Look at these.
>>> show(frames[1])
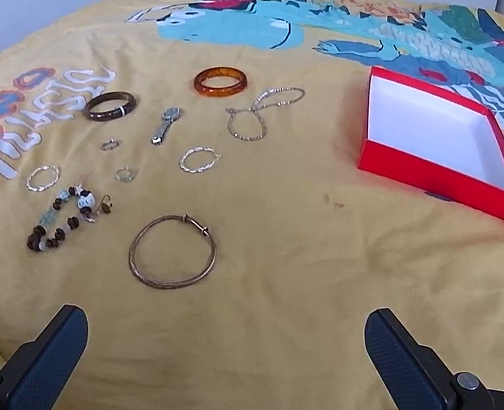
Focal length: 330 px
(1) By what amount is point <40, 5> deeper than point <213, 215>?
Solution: about 111.8 cm
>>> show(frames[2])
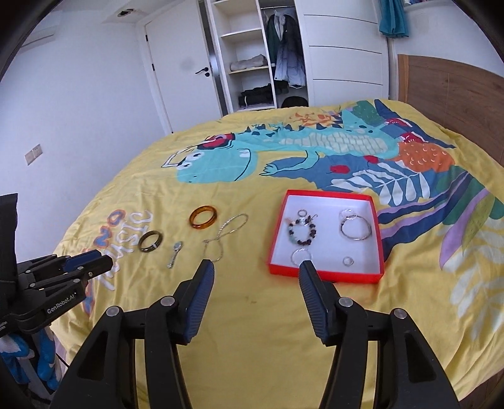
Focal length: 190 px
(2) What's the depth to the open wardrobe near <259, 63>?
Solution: about 128.6 cm
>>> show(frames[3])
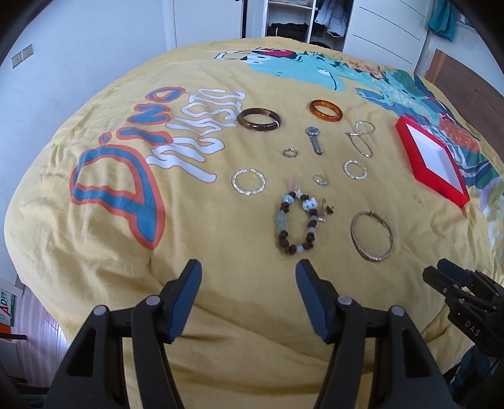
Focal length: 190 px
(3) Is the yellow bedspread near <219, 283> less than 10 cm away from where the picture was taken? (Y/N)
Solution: N
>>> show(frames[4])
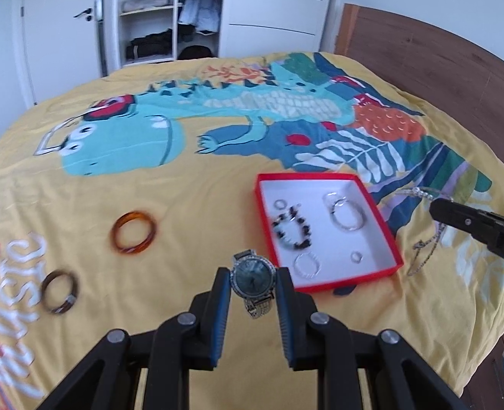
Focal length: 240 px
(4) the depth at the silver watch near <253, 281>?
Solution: about 11.2 cm
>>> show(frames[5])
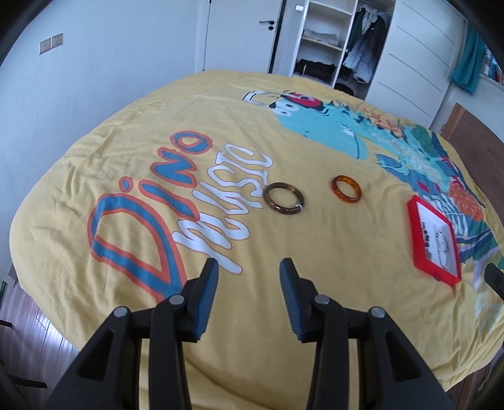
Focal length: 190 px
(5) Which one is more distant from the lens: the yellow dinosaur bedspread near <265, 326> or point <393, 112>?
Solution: point <393, 112>
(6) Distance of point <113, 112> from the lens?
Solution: about 106.7 cm
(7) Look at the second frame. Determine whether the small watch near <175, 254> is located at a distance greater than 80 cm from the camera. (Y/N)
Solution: N
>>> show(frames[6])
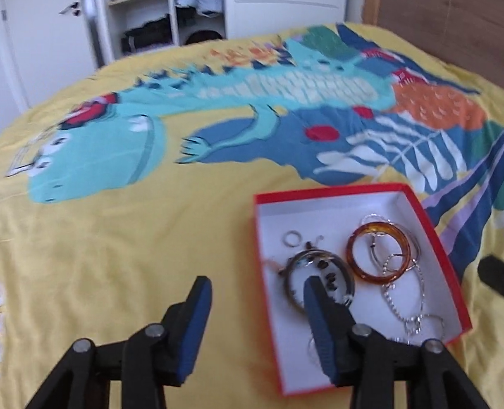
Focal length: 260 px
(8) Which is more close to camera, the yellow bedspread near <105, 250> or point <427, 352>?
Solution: point <427, 352>
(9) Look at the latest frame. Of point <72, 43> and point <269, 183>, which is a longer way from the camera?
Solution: point <72, 43>
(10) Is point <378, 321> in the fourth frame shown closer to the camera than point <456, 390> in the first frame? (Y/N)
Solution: N
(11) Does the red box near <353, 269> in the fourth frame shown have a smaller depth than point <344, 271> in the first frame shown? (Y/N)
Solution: N
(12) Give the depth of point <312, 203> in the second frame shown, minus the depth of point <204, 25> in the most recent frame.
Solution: -104.1 cm
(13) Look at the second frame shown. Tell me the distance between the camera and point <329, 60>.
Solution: about 108.2 cm
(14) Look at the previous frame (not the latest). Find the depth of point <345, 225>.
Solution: about 33.4 cm
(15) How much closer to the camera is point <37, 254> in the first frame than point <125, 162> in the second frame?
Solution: 144.6 cm
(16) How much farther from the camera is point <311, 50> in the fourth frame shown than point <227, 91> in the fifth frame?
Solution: 75.5 cm
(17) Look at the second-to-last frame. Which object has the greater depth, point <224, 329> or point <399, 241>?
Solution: point <399, 241>
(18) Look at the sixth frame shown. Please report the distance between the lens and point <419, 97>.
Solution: about 48.3 cm
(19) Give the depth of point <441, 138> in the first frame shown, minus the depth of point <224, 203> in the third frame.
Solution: 17.1 cm
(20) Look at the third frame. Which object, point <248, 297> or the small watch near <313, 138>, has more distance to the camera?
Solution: the small watch near <313, 138>
